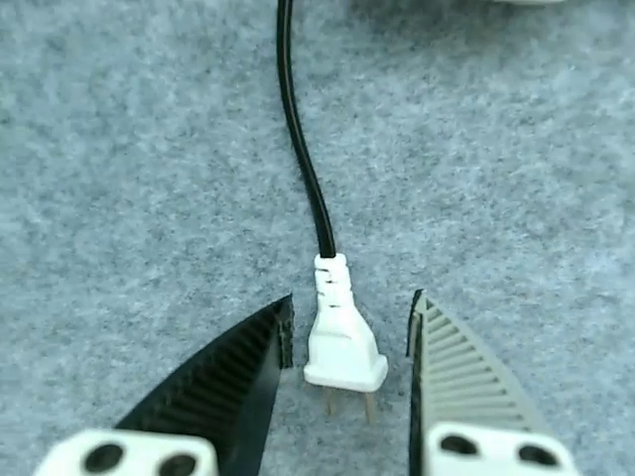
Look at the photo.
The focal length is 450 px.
Say the depth of the surface at (265, 223). A rough figure will do. Answer: Around 127 mm.
How far is the white two-prong plug located at (344, 347) to the surface at (444, 45)? A rough figure will do. Answer: Around 83 mm.
Between the grey carpet located at (120, 178) and the surface at (345, 173), what's the distance? A rough figure will do. Answer: Around 62 mm.
What depth does the camera see the surface at (158, 87) at? A rough figure will do. Answer: Around 114 mm.
How far from the camera would you say the grey carpet located at (120, 178) is? A rough figure will do. Answer: Around 123 mm.
Less than 300 mm from the camera: is that where the white two-prong plug located at (344, 347) is? Yes or no? Answer: Yes.
